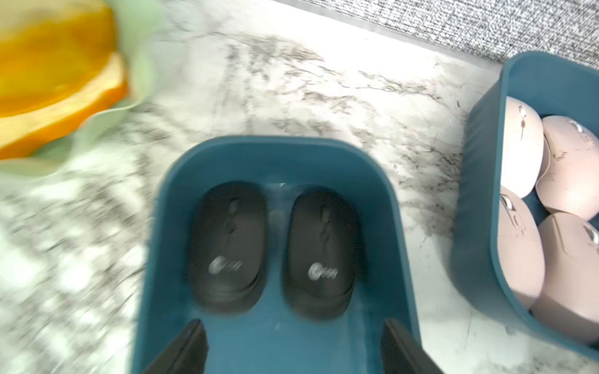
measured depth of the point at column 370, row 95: 31 cm
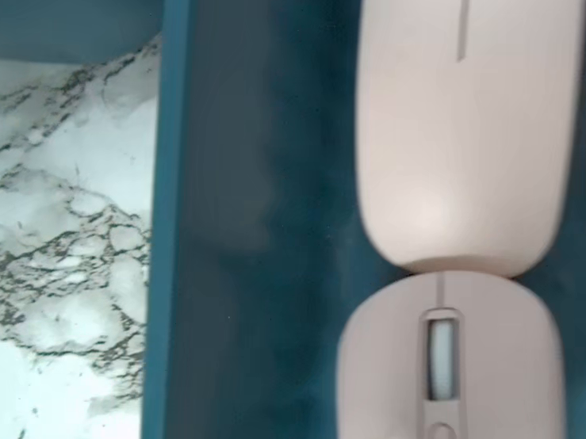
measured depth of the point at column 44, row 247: 22 cm
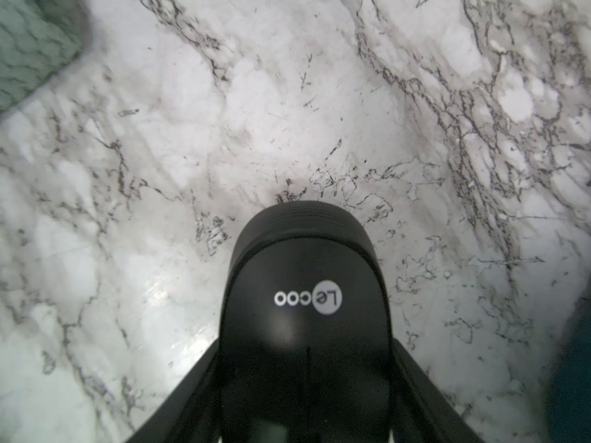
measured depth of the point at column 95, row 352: 13 cm
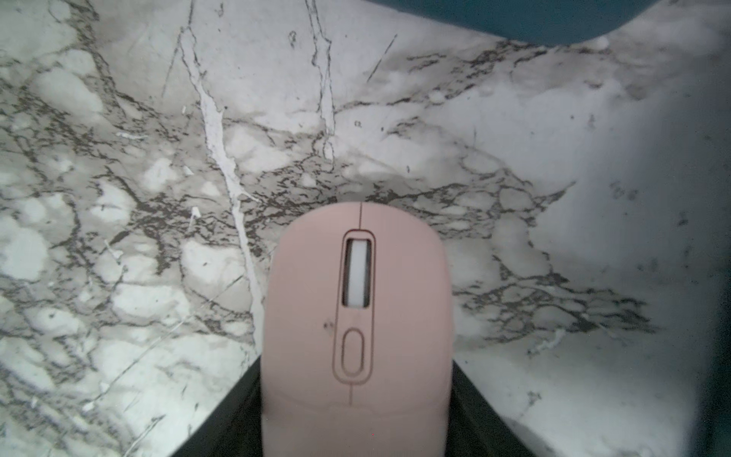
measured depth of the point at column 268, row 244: 10 cm
